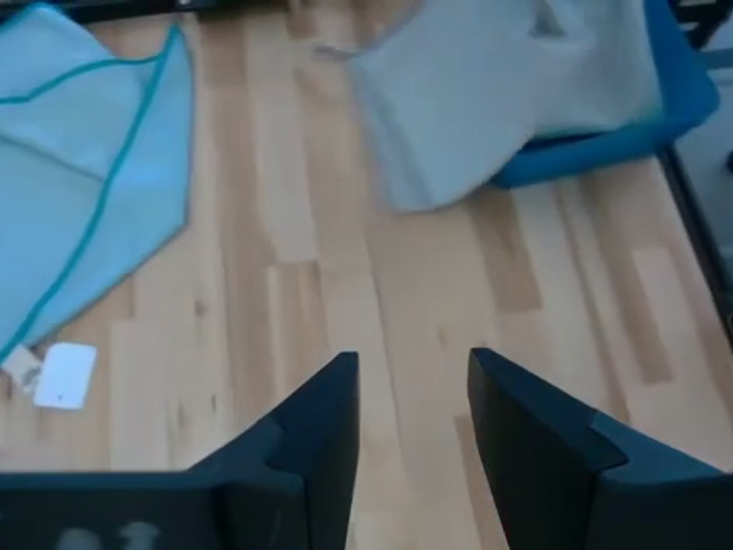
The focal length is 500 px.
**left shift needed to align gripper with the small white tag @ [69, 364]?
A: No B: Yes**
B: Yes

**Along the gripper's pointing direction, how far is the fingertip plane from the small white tag @ [69, 364]?
A: 483 millimetres B: 254 millimetres**
B: 254 millimetres

